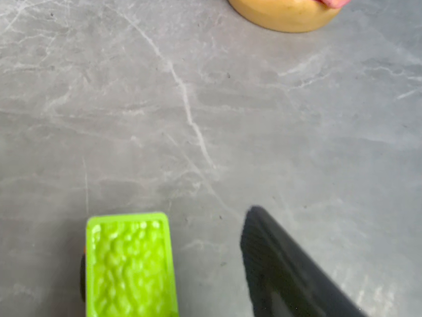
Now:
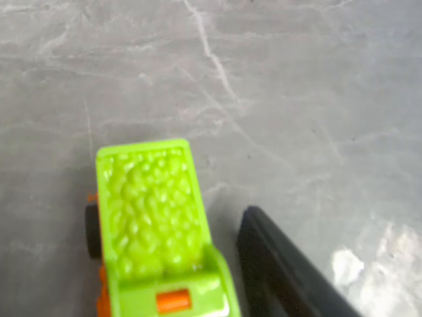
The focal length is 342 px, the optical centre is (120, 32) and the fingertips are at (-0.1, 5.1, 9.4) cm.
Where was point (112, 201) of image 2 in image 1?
[97, 267]
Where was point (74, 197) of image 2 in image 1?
[71, 247]
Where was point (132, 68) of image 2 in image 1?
[125, 131]
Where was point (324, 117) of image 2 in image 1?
[283, 186]
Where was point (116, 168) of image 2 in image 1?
[102, 236]
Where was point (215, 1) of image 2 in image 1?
[197, 75]
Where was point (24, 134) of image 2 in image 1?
[28, 186]
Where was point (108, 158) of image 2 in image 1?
[96, 226]
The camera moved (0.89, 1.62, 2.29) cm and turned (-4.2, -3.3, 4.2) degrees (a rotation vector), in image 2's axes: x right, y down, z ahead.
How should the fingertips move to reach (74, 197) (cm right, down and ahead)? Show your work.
Same point in image 1: (71, 247)
Lens distortion: small
With the camera's turn undone = (71, 247) rotated by (4.2, 3.3, -4.2) degrees = (107, 215)
Disparity in x = 107 − 74 = 33 px
Pixels from centre = 107 − 120 = -13 px
Depth = (focal length × move right − pixels from centre × move ahead) / disparity = (342 × 0.89 − (-13) × 2.29) / 33 = (304.38 − (-29.77)) / 33 = 334.15 / 33 = 10.1 cm
Right of the camera ≈ -1.3 cm
Down from the camera ≈ 4.6 cm
From the fingertips = (right, down, depth) − fingertips = (-1.3, 4.6, 10.1) − (-0.1, 5.1, 9.4) = (-1.2, -0.5, 0.7) cm
Between the fingers? maybe
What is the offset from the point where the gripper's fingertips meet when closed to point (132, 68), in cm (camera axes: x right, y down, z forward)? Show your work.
Same point in image 1: (125, 131)
Lens distortion: small, but non-square pixels can throw off triangulation
Depth ≈ 13.1 cm
Right of the camera = (x − centre x) × depth / focal length = (132 − 120) × 13.1 / 342 = 0.5 cm
Down from the camera = (y − centre y) × depth / focal length = (68 − 32) × 13.1 / 342 = 1.4 cm
From the fingertips = (right, down, depth) − fingertips = (0.5, 1.4, 13.1) − (-0.1, 5.1, 9.4) = (0.6, -3.7, 3.7) cm
Between the fingers? no
